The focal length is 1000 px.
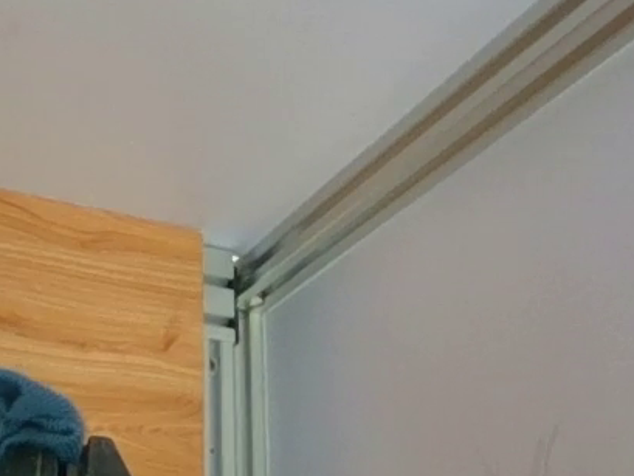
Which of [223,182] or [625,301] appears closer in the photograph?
[625,301]

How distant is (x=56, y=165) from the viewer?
614mm

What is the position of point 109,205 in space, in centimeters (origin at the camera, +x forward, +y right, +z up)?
(66.3, -13.8, 2.3)

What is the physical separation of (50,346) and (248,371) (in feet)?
0.548

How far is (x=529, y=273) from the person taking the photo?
21.01 inches

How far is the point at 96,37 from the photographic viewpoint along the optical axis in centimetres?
51.5

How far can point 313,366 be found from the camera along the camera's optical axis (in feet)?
2.229

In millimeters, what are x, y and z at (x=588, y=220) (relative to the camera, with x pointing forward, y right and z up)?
(509, 120, 6)

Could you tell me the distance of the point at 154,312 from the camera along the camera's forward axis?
0.652m

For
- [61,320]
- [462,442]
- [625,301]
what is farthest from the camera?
[61,320]

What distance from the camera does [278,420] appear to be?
2.303 feet

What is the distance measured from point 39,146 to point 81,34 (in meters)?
0.107

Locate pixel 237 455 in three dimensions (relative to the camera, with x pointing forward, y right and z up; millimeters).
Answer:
(684, -54, -148)

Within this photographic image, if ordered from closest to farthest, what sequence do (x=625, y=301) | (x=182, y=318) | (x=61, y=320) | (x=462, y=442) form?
1. (x=625, y=301)
2. (x=462, y=442)
3. (x=61, y=320)
4. (x=182, y=318)

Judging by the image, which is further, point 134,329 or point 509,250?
point 134,329

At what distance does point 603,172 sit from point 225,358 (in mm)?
298

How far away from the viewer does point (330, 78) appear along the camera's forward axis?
568 mm

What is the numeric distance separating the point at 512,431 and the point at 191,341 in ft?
0.745

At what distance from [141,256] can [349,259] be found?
135mm

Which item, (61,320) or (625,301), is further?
(61,320)

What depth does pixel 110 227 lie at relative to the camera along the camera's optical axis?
0.663 meters

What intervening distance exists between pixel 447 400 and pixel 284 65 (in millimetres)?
198

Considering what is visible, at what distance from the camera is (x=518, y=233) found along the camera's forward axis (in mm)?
547
